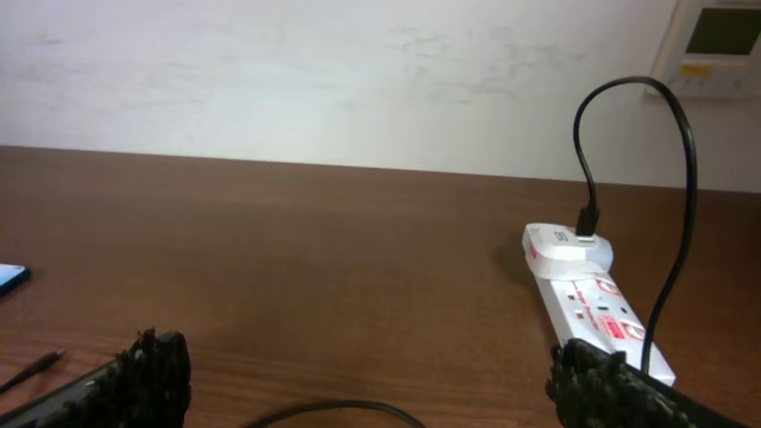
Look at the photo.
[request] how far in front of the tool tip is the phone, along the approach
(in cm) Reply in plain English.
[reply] Still 23 cm.
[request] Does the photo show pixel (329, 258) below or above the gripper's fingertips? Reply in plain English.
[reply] Pixel (329, 258) appears above the gripper's fingertips in the photo.
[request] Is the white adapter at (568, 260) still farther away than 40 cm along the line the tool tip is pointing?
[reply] No.
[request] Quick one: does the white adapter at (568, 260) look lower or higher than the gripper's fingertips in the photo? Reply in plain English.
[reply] In the photo, the white adapter at (568, 260) appears higher than the gripper's fingertips.
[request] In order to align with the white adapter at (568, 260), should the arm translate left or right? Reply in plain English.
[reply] That's right.
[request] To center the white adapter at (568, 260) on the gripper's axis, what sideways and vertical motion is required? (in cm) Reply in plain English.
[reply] Move the gripper 17 cm to the right and 11 cm down.
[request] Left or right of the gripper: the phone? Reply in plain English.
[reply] The phone? left.
